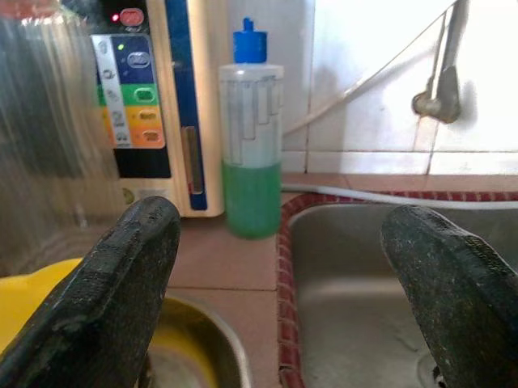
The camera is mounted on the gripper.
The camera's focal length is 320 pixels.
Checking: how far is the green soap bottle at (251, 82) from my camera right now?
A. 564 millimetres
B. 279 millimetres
B.
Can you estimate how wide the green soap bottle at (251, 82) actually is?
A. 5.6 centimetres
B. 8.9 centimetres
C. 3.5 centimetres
A.
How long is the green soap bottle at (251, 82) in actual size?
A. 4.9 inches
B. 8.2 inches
B.
